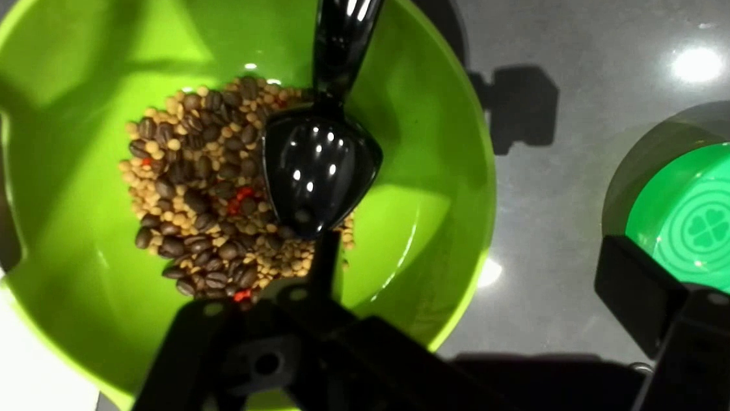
<question>What's farther from the viewpoint: pixel (x=263, y=305) or the black spoon near (x=323, y=162)? Tell me briefly.</question>
<answer>The more distant is the black spoon near (x=323, y=162).</answer>
<question>What's the distance to pixel (x=65, y=107) from the camera position? Tell me briefly.</question>
<answer>20.0 centimetres from the camera.</answer>
<question>Q: distance between the black spoon near (x=323, y=162) and pixel (x=65, y=107)? Tell me briefly.</question>
<answer>10.7 centimetres</answer>
<question>Please report the distance between the lens and pixel (x=24, y=191). Tell me briefly.</question>
<answer>It's roughly 19.3 centimetres from the lens.</answer>
<question>At what distance from the camera does pixel (x=345, y=195) appear? Tell me briefly.</question>
<answer>I'd estimate 21.1 centimetres.</answer>
